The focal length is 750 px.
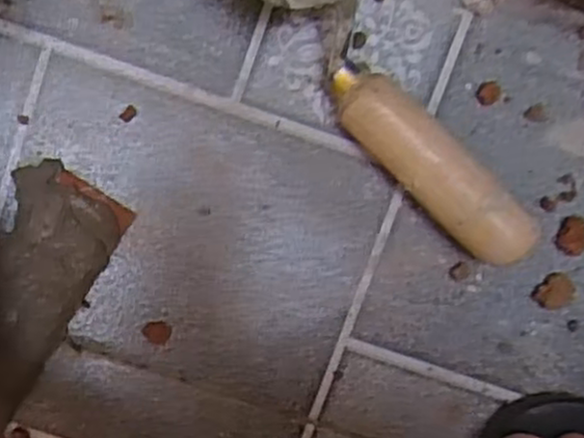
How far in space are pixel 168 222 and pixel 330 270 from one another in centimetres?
9.2

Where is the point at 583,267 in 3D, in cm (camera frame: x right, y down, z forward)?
(15.2, 2.9, 44.7)

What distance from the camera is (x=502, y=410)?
44.0 cm

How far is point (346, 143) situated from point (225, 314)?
110 mm

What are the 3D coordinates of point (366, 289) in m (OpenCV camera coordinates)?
(0.039, 0.039, 0.424)

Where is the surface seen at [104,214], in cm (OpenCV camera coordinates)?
(-9.7, -0.3, 38.4)

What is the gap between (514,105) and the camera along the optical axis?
1.443 feet

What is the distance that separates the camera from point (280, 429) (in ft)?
1.349

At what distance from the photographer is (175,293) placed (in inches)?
15.84

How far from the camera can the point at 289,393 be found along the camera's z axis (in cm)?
41.3

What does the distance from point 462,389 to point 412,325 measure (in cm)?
4.5

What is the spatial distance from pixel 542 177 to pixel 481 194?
0.218 feet

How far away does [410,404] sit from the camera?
429 mm

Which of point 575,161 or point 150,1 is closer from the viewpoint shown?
point 150,1

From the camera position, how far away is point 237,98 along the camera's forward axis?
16.18 inches

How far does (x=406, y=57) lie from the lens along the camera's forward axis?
42.9 centimetres

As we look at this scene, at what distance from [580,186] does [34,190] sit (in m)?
0.290

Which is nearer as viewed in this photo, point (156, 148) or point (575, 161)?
point (156, 148)

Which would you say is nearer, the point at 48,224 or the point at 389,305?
the point at 48,224

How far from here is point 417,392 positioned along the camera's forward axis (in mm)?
429

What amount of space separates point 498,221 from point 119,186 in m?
0.190
